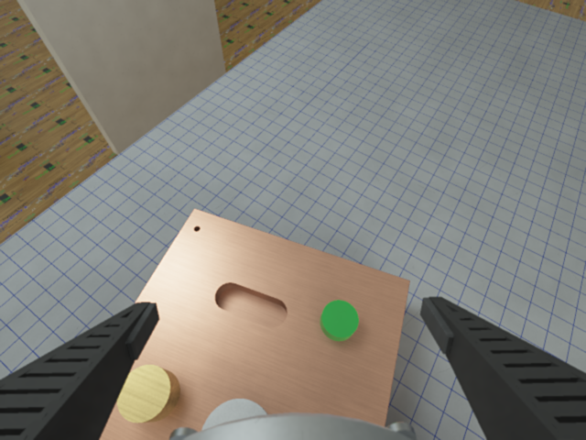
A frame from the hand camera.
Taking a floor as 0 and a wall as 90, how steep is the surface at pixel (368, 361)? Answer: 0°.
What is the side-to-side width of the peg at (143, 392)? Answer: 29mm.
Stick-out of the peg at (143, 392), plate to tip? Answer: 21mm.
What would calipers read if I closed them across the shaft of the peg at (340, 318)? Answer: 25mm.
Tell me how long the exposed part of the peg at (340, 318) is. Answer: 12mm.
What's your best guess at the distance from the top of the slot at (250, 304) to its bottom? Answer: 13mm.
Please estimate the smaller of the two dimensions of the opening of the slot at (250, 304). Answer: 21mm.
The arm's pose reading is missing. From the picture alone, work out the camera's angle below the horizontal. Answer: 59°.
